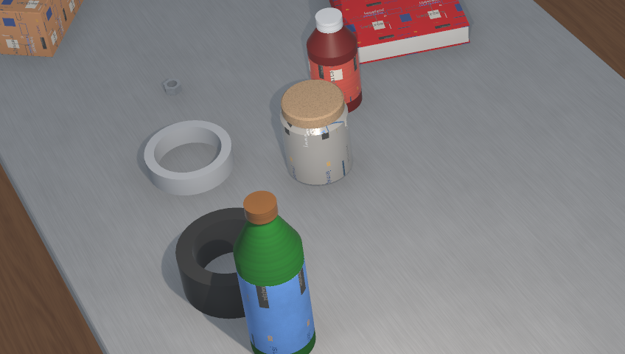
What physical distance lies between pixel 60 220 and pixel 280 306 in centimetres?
34.8

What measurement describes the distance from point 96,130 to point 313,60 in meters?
0.273

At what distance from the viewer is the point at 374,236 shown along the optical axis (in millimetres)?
1466

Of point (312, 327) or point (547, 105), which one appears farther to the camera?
point (547, 105)

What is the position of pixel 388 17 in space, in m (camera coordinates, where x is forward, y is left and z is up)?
(1.696, -0.092, 0.193)

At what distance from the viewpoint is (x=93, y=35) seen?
69.76 inches

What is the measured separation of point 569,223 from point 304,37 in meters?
0.448

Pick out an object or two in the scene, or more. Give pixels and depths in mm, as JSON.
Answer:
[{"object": "jar", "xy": [316, 132], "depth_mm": 1473}]

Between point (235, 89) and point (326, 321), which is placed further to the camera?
point (235, 89)

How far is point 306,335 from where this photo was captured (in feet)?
4.397

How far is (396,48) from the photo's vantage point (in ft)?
5.491

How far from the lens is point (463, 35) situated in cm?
167.9

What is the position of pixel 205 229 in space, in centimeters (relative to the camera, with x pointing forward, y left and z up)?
(143.2, 10.9, -5.4)

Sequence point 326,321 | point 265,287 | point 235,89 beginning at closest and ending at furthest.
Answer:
point 265,287 → point 326,321 → point 235,89

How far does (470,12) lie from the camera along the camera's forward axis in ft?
5.680

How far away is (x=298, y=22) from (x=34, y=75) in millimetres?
334

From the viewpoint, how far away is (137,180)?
1.565 metres

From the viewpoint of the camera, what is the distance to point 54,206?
5.074 ft
